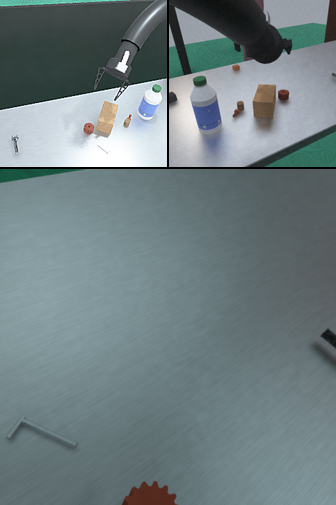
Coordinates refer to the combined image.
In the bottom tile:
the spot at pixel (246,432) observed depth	289 mm
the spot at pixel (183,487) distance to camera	250 mm
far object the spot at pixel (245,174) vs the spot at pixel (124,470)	the spot at pixel (245,174)
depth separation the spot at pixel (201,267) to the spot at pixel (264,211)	121 mm
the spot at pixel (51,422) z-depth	258 mm
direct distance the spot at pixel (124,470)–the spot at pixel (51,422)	62 mm
